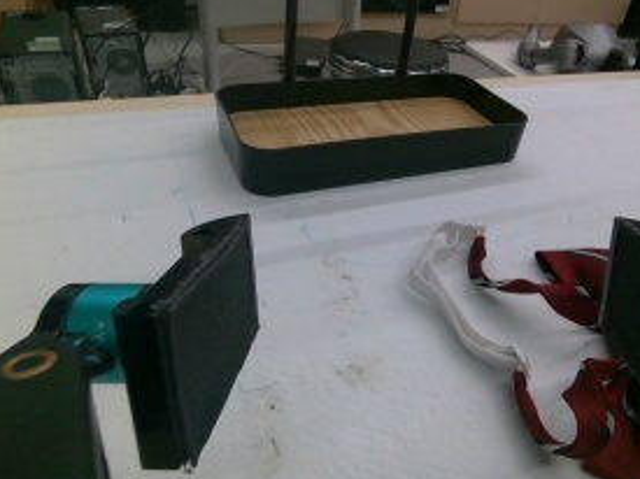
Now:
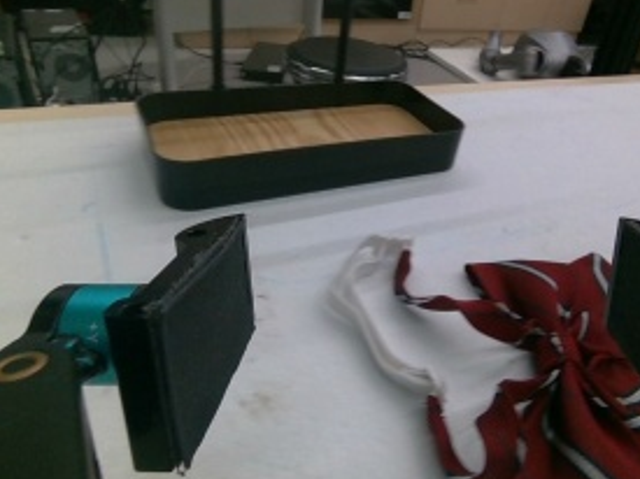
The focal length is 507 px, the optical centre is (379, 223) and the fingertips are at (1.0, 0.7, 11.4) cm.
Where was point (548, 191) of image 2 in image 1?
[610, 183]
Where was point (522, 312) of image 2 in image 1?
[596, 297]
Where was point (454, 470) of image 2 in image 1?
[544, 440]
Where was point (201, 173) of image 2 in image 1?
[279, 161]
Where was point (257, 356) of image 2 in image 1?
[346, 332]
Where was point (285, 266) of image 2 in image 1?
[365, 249]
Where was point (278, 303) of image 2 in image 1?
[362, 284]
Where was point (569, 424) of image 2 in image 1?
out of view
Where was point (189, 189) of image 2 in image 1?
[269, 176]
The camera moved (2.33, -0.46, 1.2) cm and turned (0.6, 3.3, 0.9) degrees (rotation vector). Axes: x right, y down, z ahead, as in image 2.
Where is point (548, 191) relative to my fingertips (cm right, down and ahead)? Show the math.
Match in image 1: (610, 183)
Lens distortion: small
With the camera's turn undone = (610, 183) rotated by (-0.6, -3.3, -0.9) degrees = (575, 186)
Parallax in x = 575 − 548 = 27 px
Pixels from centre = 575 − 379 = 196 px
Depth = (focal length × move right − pixels from centre × move ahead) ÷ parallax = (507 × 2.33 − 196 × 1.2) ÷ 27 = (1181.31 − 235.2) ÷ 27 = 946.11 ÷ 27 = 35.0 cm
Right of the camera = (x − centre x) × depth ÷ focal length = (548 − 379) × 35.0 ÷ 507 = 11.7 cm
Down from the camera = (y − centre y) × depth ÷ focal length = (191 − 223) × 35.0 ÷ 507 = -2.2 cm
From the fingertips = (right, down, depth) − fingertips = (11.7, -2.2, 35.0) − (1.0, 0.7, 11.4) = (10.7, -2.9, 23.6) cm
Would the fingertips close on that exact spot? no
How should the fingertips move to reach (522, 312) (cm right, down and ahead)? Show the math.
Match in image 1: (596, 297)
Lens distortion: small
With the camera's turn undone = (596, 297) rotated by (-0.6, -3.3, -0.9) degrees = (564, 298)
Parallax in x = 564 − 522 = 42 px
Pixels from centre = 564 − 379 = 185 px
Depth = (focal length × move right − pixels from centre × move ahead) ÷ parallax = (507 × 2.33 − 185 × 1.2) ÷ 42 = (1181.31 − 222) ÷ 42 = 959.31 ÷ 42 = 22.8 cm
Right of the camera = (x − centre x) × depth ÷ focal length = (522 − 379) × 22.8 ÷ 507 = 6.4 cm
Down from the camera = (y − centre y) × depth ÷ focal length = (312 − 223) × 22.8 ÷ 507 = 4.0 cm
From the fingertips = (right, down, depth) − fingertips = (6.4, 4.0, 22.8) − (1.0, 0.7, 11.4) = (5.4, 3.3, 11.4) cm
Would the fingertips close on that exact spot? no
